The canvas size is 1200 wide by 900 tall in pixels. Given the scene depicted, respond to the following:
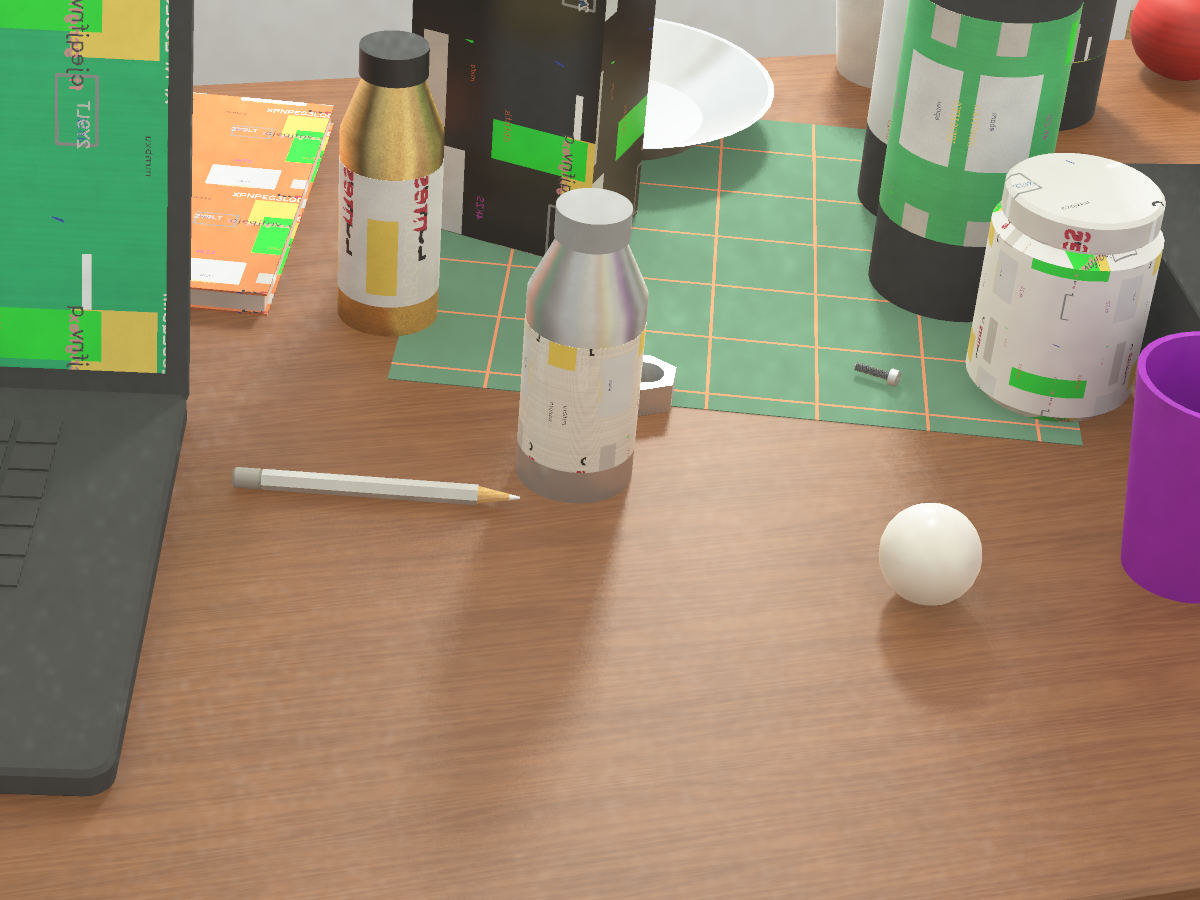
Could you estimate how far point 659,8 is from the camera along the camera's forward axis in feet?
5.703

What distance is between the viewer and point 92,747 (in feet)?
2.729

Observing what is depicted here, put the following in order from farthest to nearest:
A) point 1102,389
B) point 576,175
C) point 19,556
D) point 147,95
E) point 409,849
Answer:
point 576,175, point 1102,389, point 147,95, point 19,556, point 409,849

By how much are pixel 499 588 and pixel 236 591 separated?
0.329 feet

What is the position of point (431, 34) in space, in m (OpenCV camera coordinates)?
(-0.077, -0.191, 1.123)

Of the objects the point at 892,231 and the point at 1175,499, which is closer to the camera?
the point at 1175,499

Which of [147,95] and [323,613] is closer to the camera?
[323,613]

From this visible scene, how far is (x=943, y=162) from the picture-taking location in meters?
1.097

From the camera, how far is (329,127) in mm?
1257

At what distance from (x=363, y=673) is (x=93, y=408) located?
19.2cm

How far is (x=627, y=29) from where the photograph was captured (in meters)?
1.114

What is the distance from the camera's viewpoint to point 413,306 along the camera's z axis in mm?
1087

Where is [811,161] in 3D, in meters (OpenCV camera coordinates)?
(0.109, -0.149, 1.265)

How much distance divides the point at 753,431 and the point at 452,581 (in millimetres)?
171

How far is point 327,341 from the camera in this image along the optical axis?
108.4cm

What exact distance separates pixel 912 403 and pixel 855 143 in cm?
25.4

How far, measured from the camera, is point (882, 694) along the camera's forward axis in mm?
905
